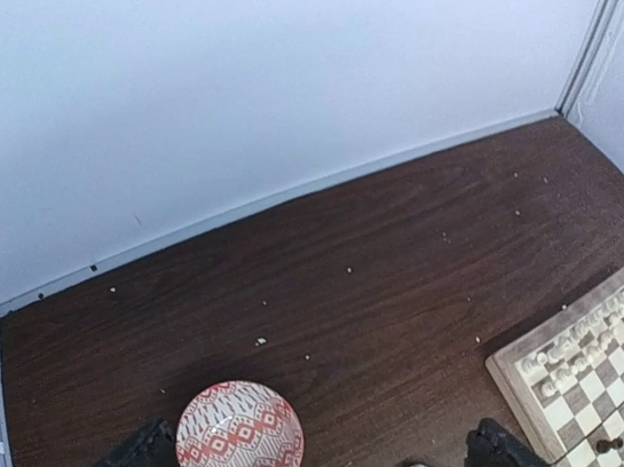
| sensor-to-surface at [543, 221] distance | 51.8 cm. |
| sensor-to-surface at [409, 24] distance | 43.3 cm. |
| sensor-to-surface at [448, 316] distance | 43.3 cm. |
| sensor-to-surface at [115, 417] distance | 36.2 cm. |
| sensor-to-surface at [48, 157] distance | 35.2 cm. |
